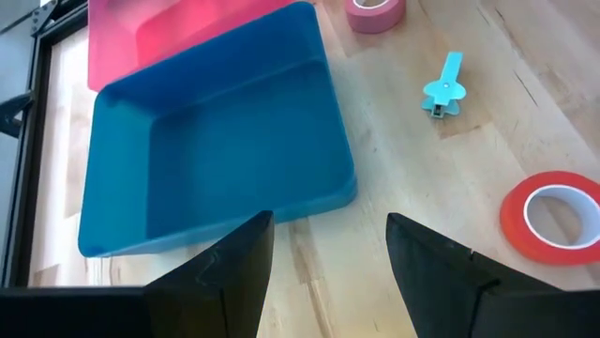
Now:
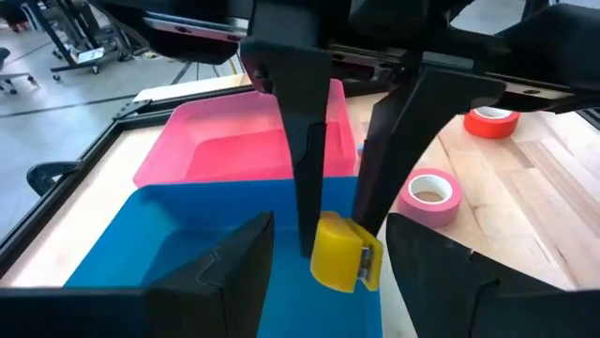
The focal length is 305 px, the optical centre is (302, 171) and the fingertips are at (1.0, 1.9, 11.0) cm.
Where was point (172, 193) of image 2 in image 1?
[134, 86]
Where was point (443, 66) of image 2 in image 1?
out of view
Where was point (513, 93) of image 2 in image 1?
out of view
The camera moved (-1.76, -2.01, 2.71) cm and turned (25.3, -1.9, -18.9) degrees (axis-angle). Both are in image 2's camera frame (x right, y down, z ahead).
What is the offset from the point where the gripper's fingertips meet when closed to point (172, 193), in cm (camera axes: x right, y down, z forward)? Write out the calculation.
Same point in image 1: (134, 86)
Lens distortion: small, but the parallax is too slight for a reliable depth
Depth by eye ~ 32.9 cm
Right of the camera = (x - centre x) * depth / focal length = (172 - 302) * 32.9 / 305 = -14.0 cm
Down from the camera = (y - centre y) * depth / focal length = (193 - 171) * 32.9 / 305 = 2.4 cm
From the fingertips = (right, down, depth) - fingertips = (-14.0, 2.4, 32.9) - (1.0, 1.9, 11.0) = (-15.0, 0.5, 21.9) cm
Between the fingers? no
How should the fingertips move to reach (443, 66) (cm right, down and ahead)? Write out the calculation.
Same point in image 1: out of view, so can't triangulate
Depth by eye ~ 11.0 cm
Right of the camera = (x - centre x) * depth / focal length = (443 - 302) * 11.0 / 305 = 5.1 cm
Down from the camera = (y - centre y) * depth / focal length = (66 - 171) * 11.0 / 305 = -3.8 cm
From the fingertips = (right, down, depth) - fingertips = (5.1, -3.8, 11.0) - (1.0, 1.9, 11.0) = (4.1, -5.7, 0.0) cm
Between the fingers? no
